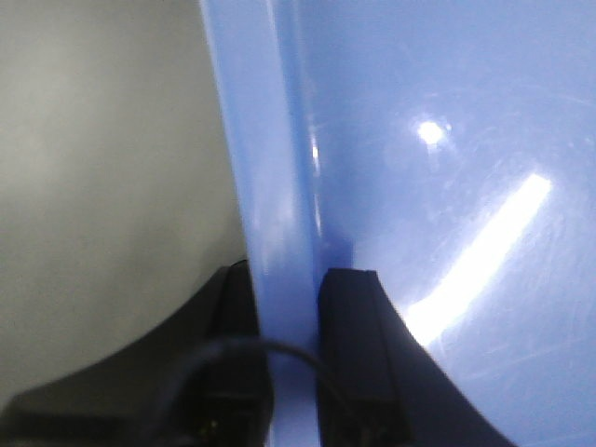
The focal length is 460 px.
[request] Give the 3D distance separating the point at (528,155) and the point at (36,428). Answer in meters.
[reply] 0.131 meters
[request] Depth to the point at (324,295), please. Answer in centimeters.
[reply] 10.1 centimeters
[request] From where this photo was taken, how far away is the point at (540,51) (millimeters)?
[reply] 126 millimeters
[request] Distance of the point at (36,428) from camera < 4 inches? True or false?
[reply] True
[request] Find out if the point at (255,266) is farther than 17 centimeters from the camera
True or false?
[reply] False
